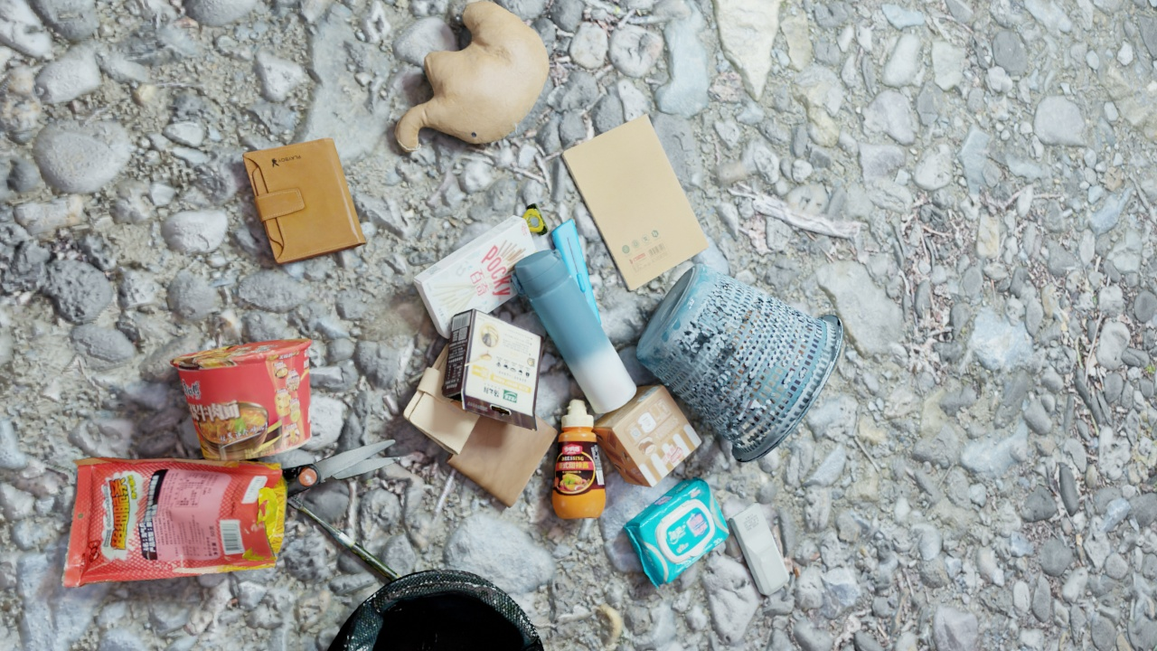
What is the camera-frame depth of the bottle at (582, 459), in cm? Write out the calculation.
Edge pixels: (577, 399), (576, 519)
Physical size parallel to the image plane ≈ 15.2 cm
Size in the image = √((577 − 576)² + (519 − 399)²) = 120 px
Focal length ≈ 830 px
Depth = focal length × physical size / size in the image = 830 × 15.2 / 120 = 105.1 cm
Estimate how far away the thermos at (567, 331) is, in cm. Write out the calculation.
Edge pixels: (529, 255), (622, 406)
Physical size parallel to the image plane ≈ 22.2 cm
Size in the image = √((622 − 529)² + (406 − 255)²) = 177 px
Depth = focal length × physical size / size in the image = 830 × 22.2 / 177 = 104.1 cm
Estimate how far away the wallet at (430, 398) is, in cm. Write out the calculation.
Edge pixels: (447, 353), (402, 413)
Physical size parallel to the image plane ≈ 9.0 cm
Size in the image = √((447 − 402)² + (413 − 353)²) = 75 px
Depth = focal length × physical size / size in the image = 830 × 9.0 / 75 = 99.6 cm
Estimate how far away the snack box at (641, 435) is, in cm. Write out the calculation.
Edge pixels: (611, 463), (681, 410)
Physical size parallel to the image plane ≈ 11.4 cm
Size in the image = √((681 − 611)² + (463 − 410)²) = 88 px
Depth = focal length × physical size / size in the image = 830 × 11.4 / 88 = 107.5 cm
